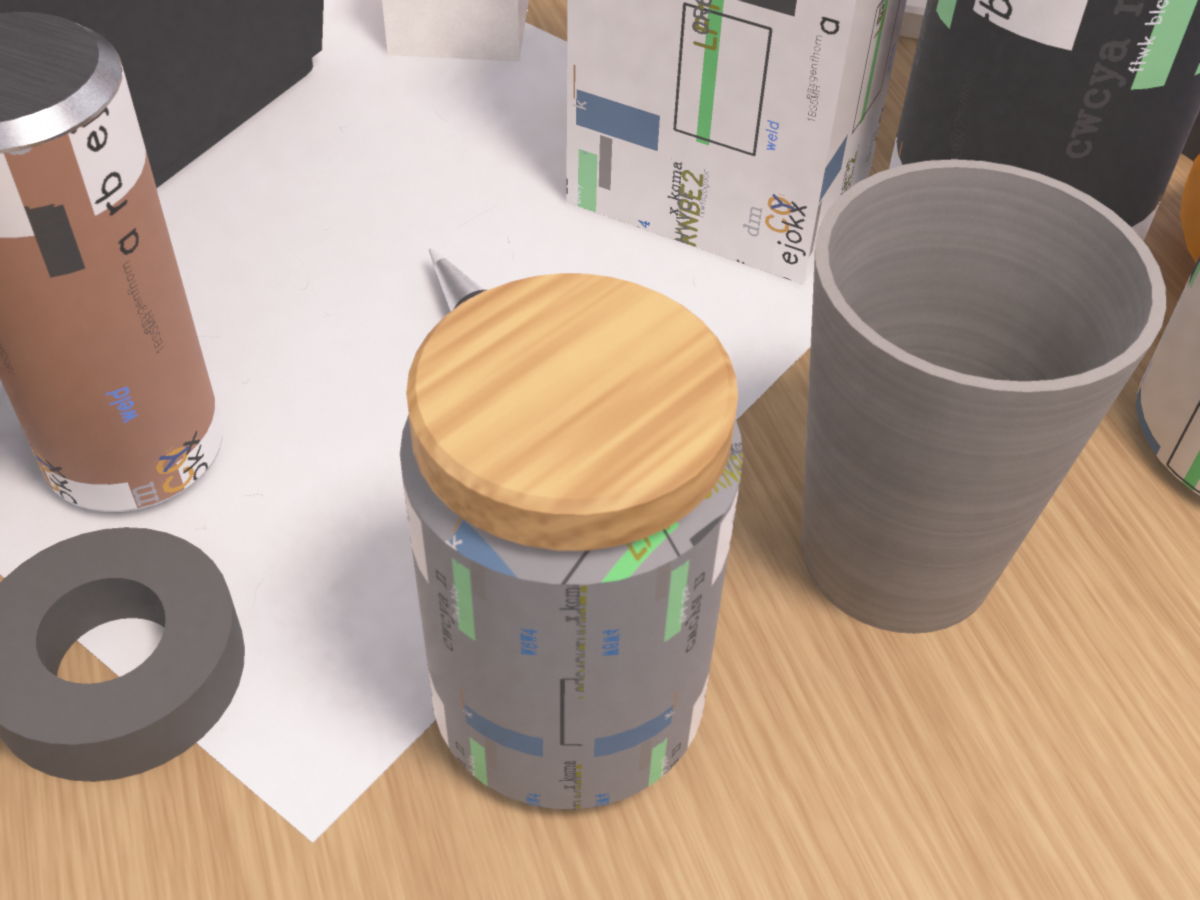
the spot at pixel [1113, 5] distance from lens ... 36 cm.
the can at [92, 281] distance from lens ... 33 cm.
the jar at [570, 531] distance from lens ... 25 cm.
the cup at [937, 438] distance from lens ... 30 cm.
the spot at pixel [1110, 9] distance from lens ... 36 cm.
the spot at pixel [1132, 873] distance from lens ... 33 cm.
farther one between the spot at pixel [983, 107] and the spot at pixel [720, 423] ... The spot at pixel [983, 107].
measured depth of the spot at pixel [1070, 482] ... 41 cm.
